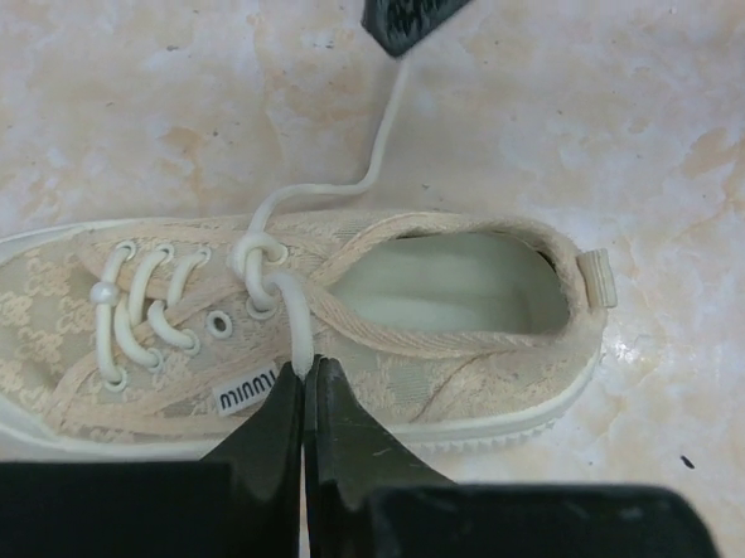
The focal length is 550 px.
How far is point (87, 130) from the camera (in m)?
0.28
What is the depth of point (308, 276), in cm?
17.7
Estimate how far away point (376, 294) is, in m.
0.19
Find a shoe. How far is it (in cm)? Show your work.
Location: (136, 321)
Edge pixels: (5, 444), (539, 223)
Size in the image = sqrt((539 - 5)^2 + (444 - 223)^2) = 578 px
Actual size ≈ 19.4 cm
Depth = focal length * actual size / size in the image = 550 * 19.4 / 578 = 18.5 cm
